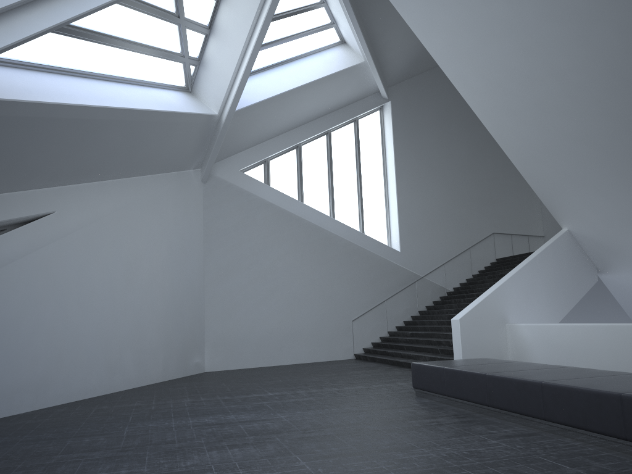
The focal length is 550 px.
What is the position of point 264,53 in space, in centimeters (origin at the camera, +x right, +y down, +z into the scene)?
(-152, -541, 1613)

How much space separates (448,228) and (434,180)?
197cm

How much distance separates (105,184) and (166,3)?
4130 millimetres

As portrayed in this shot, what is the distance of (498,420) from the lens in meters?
7.09

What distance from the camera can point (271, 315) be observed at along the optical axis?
1708 centimetres

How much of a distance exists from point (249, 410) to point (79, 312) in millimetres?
4473

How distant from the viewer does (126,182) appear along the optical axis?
13.0 m

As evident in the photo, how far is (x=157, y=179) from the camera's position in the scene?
14.2 metres

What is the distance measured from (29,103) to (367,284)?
12851mm

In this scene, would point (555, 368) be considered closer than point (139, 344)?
Yes

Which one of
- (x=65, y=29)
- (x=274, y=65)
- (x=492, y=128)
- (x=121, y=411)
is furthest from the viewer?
(x=274, y=65)

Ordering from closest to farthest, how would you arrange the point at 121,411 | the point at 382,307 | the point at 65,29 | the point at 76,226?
the point at 121,411 → the point at 65,29 → the point at 76,226 → the point at 382,307

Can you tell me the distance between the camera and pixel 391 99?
2113 centimetres

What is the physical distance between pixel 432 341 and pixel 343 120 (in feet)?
28.4

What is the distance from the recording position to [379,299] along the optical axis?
19417mm

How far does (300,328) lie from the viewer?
17.5 m

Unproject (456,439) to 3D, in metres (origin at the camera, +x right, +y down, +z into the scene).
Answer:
(1.57, 2.27, 6.12)

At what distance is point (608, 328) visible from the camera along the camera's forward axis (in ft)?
33.6

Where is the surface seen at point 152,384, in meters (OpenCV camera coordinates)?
(-3.90, 3.52, 13.09)

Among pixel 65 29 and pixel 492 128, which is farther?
pixel 492 128

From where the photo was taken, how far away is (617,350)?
10.0 meters

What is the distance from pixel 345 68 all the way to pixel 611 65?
961cm

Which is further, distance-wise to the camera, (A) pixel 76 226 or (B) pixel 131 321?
(B) pixel 131 321
